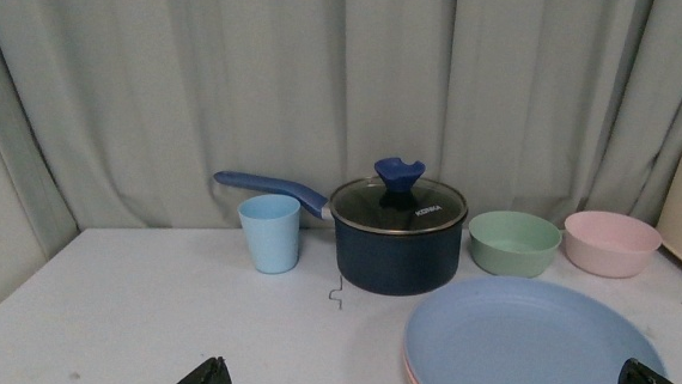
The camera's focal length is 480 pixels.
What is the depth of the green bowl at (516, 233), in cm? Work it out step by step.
Physical size: about 10.9 cm
Opposite edges: (471, 240), (556, 247)
Apparent size = sqrt((556 - 471)^2 + (247 - 240)^2) = 85 px
Depth = focal length * physical size / apparent size = 480 * 10.9 / 85 = 61.6 cm
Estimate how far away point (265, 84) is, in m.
0.578
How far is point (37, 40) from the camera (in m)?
0.538
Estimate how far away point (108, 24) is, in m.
0.543
